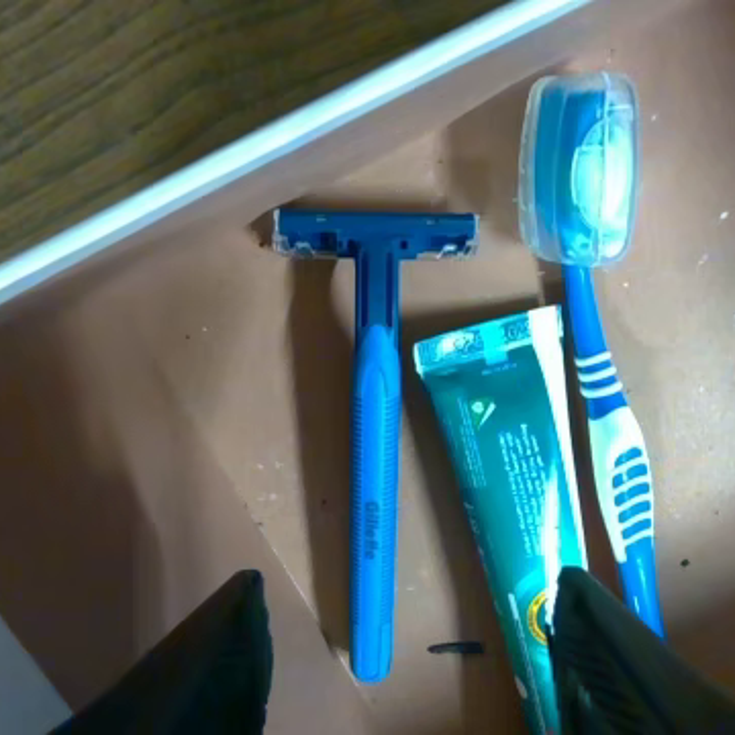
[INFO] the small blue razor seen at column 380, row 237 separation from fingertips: 7.4 cm
